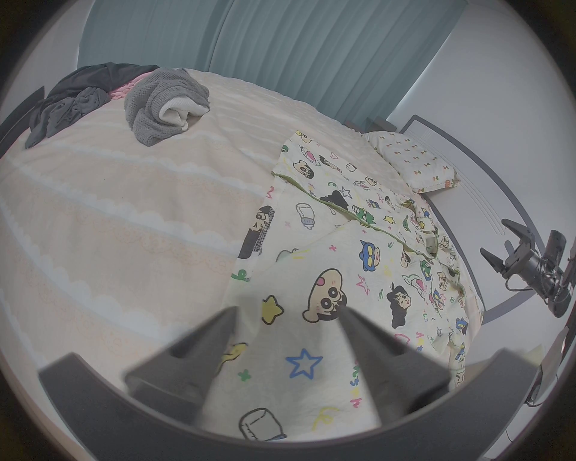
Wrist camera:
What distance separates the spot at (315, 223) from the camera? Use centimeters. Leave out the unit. 18.2
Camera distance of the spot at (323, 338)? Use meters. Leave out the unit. 0.107
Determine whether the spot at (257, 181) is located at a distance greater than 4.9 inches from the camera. Yes
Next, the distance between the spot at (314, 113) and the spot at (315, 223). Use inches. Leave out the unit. 35.9
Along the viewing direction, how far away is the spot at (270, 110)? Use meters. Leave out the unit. 0.411
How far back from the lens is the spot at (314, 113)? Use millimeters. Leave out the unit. 778
